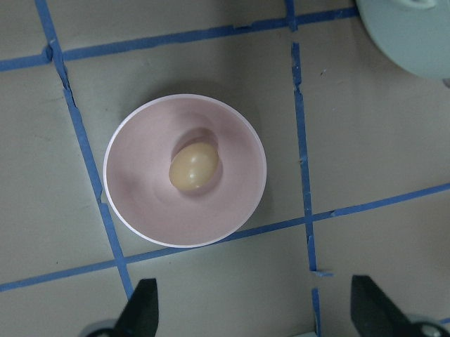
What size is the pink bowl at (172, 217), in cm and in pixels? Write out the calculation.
Real size ~ 14.8 cm
Edges: (103, 170), (266, 170)
Apparent size = 266 - 103 = 163 px
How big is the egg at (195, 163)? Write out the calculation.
Real size ~ 5.6 cm
Edges: (178, 189), (208, 144)
Apparent size = sqrt((208 - 178)**2 + (189 - 144)**2) = 54 px
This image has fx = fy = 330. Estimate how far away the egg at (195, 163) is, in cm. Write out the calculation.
Distance from the camera = focal length * real size / apparent size = 330 * 5.6 / 54 = 34.2 cm
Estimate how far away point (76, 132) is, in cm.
33.8
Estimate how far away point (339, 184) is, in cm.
41.2
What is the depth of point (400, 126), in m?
0.402
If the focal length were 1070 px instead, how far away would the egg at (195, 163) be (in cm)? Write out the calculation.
Distance from the camera = focal length * real size / apparent size = 1070 * 5.6 / 54 = 111.0 cm
